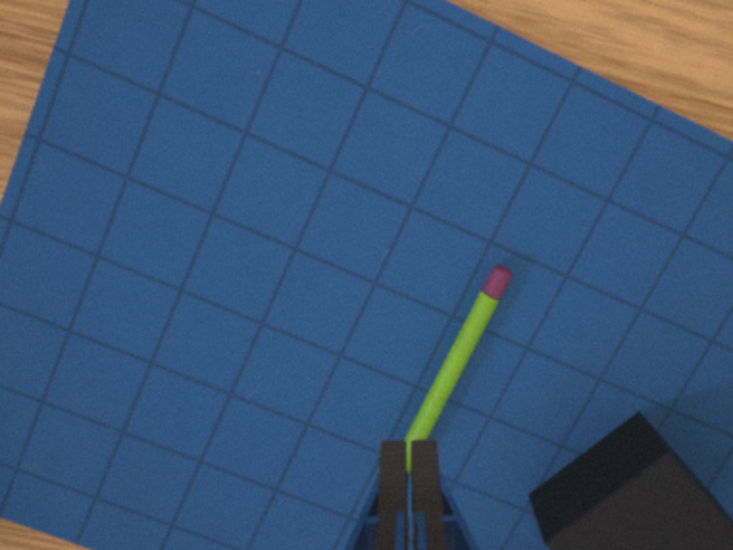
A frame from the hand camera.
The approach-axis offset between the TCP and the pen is 11.4 centimeters.
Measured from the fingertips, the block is 16.3 centimeters away.
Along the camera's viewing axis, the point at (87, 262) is 26.0 centimeters out.
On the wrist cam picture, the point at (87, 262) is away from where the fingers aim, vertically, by 0.8 centimeters up.
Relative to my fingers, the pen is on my right.
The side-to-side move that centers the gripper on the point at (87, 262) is 13.3 centimeters left.
